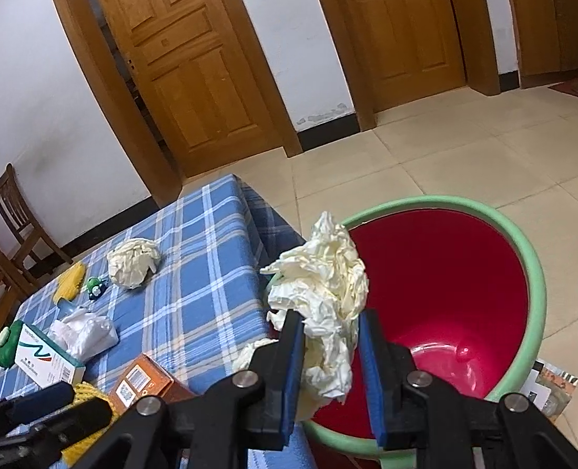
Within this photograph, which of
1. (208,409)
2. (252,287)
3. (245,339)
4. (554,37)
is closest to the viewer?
(208,409)

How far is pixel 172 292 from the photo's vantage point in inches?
12.39

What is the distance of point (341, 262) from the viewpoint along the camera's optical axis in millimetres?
132

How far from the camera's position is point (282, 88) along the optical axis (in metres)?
1.592

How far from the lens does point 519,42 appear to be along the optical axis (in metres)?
1.355

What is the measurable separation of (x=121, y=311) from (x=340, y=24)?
1.634m

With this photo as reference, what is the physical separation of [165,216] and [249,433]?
451 mm

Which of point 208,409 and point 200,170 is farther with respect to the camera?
point 200,170

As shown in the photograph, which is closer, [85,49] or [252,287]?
[252,287]

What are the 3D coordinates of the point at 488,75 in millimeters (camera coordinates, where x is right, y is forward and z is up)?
(1197, 1538, 1003)

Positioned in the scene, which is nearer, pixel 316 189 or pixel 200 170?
pixel 316 189

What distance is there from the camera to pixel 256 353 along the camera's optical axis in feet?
0.310

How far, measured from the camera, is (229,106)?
186.6 centimetres

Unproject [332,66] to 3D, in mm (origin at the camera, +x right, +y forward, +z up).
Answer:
(206, 1533, 886)

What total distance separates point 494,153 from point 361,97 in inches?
31.48

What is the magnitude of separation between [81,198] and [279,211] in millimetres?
1476

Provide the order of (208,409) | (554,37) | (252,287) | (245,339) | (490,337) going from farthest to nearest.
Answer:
(554,37), (490,337), (252,287), (245,339), (208,409)

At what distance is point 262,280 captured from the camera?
0.299 m

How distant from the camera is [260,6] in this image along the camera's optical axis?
131.2 cm

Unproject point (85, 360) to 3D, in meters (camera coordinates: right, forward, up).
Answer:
(-0.216, 0.270, -0.128)

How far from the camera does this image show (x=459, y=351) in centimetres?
38.3

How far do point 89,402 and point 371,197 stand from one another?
4.014ft

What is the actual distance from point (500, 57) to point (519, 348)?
208.2cm
